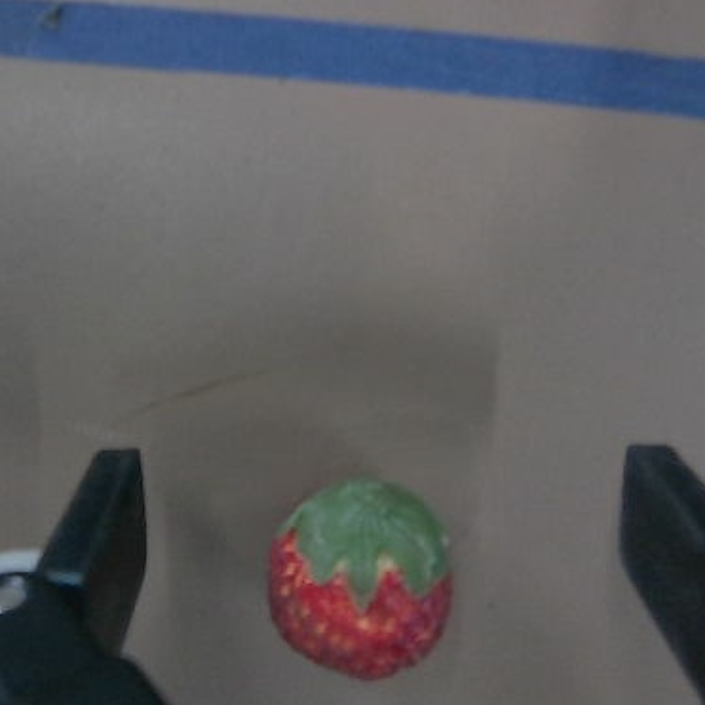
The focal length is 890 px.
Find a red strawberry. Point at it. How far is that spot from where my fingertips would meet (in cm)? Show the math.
Where the fingertips would meet: at (381, 480), depth ≈ 15.9 cm
Red strawberry: at (360, 567), depth ≈ 14.5 cm
Ahead = object depth - fingertip depth = 14.5 - 15.9 = -1.4 cm
Right of the fingertips ≈ -0.4 cm
Down from the fingertips ≈ 1.1 cm
Total distance = sqrt(ahead^2 + right^2 + down^2) = sqrt((-1.4)^2 + (-0.4)^2 + 1.1^2) = 1.8 cm
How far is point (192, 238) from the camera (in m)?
0.15
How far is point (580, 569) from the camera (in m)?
0.17
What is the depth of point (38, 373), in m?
0.16
